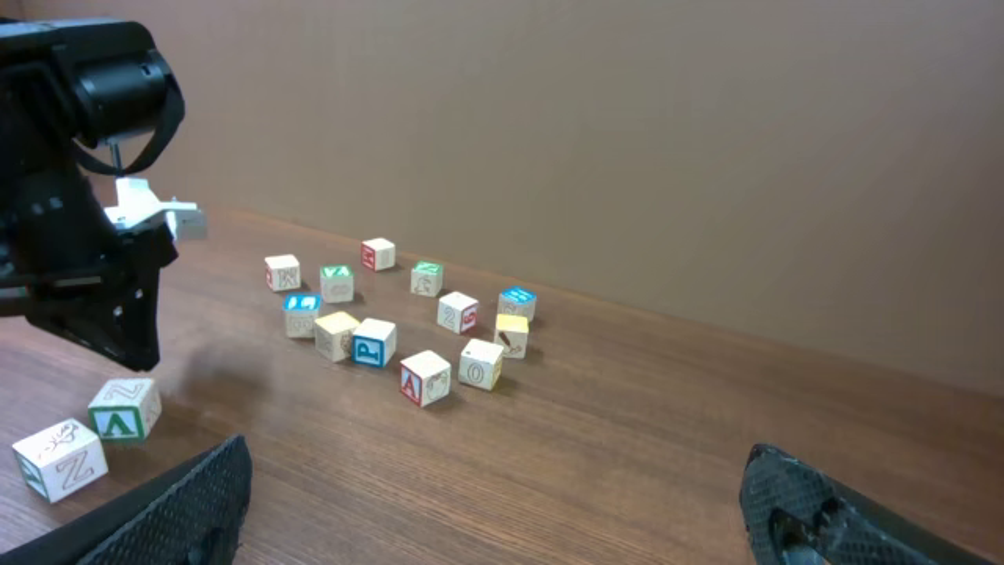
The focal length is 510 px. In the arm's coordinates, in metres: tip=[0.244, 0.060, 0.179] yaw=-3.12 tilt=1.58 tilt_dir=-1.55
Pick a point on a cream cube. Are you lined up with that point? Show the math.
Cream cube: pixel (123, 408)
Going straight down, the gripper lands: below the image
Gap right in the image ≈ -0.223 m
Gap up in the image ≈ 0.190 m
Image right, in the arm's axes = (cos(yaw), sin(yaw)) = (cos(-3.12), sin(-3.12)) = (-1.000, -0.022)
Image up, in the arm's axes = (-sin(yaw), cos(yaw)) = (0.022, -1.000)
Move = gap right × image right + gap up × image up = -0.223 × (-1.000, -0.022) + 0.190 × (0.022, -1.000) = (0.227, -0.185) m
New position = tip + move = (0.244, 0.060) + (0.227, -0.185) = (0.471, -0.125) m
Distance to move = √(0.227² + (-0.185)²) = 0.293 m
Lined up (within 0.02 m)? 0.293 ≥ 0.02, so no
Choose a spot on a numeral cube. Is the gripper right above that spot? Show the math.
Numeral cube: pixel (60, 455)
Going straight down, the gripper lands: below the image
Gap right in the image ≈ -0.228 m
Gap up in the image ≈ 0.146 m
Image right, in the arm's axes = (cos(yaw), sin(yaw)) = (cos(-3.12), sin(-3.12)) = (-1.000, -0.022)
Image up, in the arm's axes = (-sin(yaw), cos(yaw)) = (0.022, -1.000)
Move = gap right × image right + gap up × image up = -0.228 × (-1.000, -0.022) + 0.146 × (0.022, -1.000) = (0.231, -0.141) m
New position = tip + move = (0.244, 0.060) + (0.231, -0.141) = (0.475, -0.081) m
Distance to move = √(0.231² + (-0.141)²) = 0.271 m
Lined up (within 0.02 m)? 0.271 ≥ 0.02, so no
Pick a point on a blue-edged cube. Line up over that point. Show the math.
Blue-edged cube: pixel (374, 336)
Going straight down, the gripper lands: below the image
Gap right in the image ≈ -0.086 m
Gap up in the image ≈ 0.305 m
Image right, in the arm's axes = (cos(yaw), sin(yaw)) = (cos(-3.12), sin(-3.12)) = (-1.000, -0.022)
Image up, in the arm's axes = (-sin(yaw), cos(yaw)) = (0.022, -1.000)
Move = gap right × image right + gap up × image up = -0.086 × (-1.000, -0.022) + 0.305 × (0.022, -1.000) = (0.093, -0.303) m
New position = tip + move = (0.244, 0.060) + (0.093, -0.303) = (0.337, -0.243) m
Distance to move = √(0.093² + (-0.303)²) = 0.317 m
Lined up before the move (within 0.02 m)? 0.317 ≥ 0.02, so no
